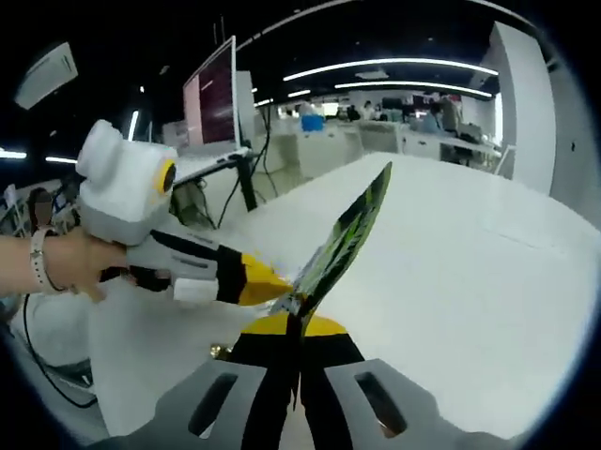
Query: Estimate how far the spot at (331,195) lies from the monitor at (211,102) in the physical scene.
A. 56 centimetres
B. 35 centimetres
C. 22 centimetres
D. 14 centimetres
Result: B
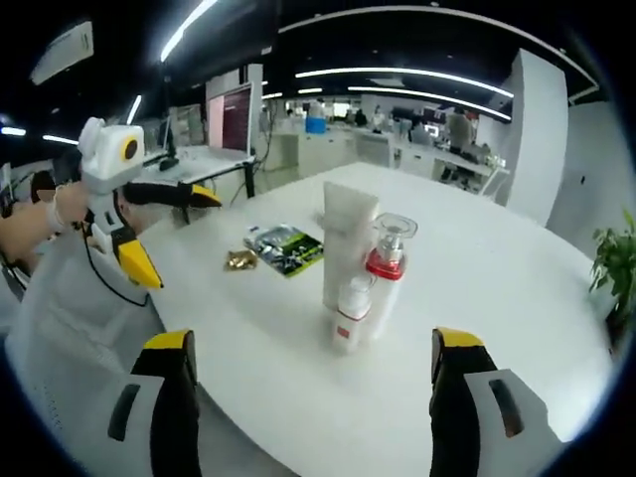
Query: Estimate how far the tube at (348,243) lies from the packet at (286,248) in the physical scene.
A. 24 centimetres
B. 13 centimetres
Result: A
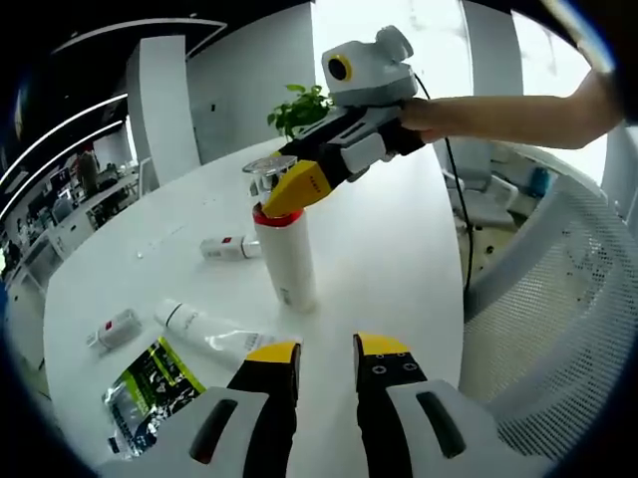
Query: Estimate how far the spot at (422,138) lies from the upright white bottle at (286,262) in the physical scene.
A. 11 centimetres
B. 18 centimetres
Result: B
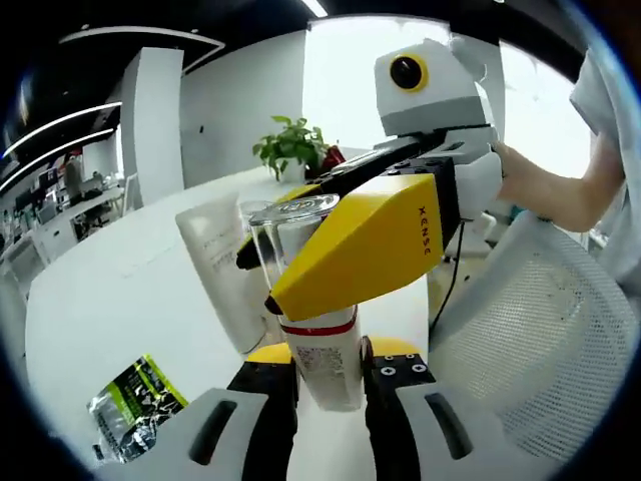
Query: Estimate how far the potted plant at (290,148) lies from the spot at (210,295) in the physical scene.
A. 151 centimetres
B. 255 centimetres
C. 89 centimetres
Result: C
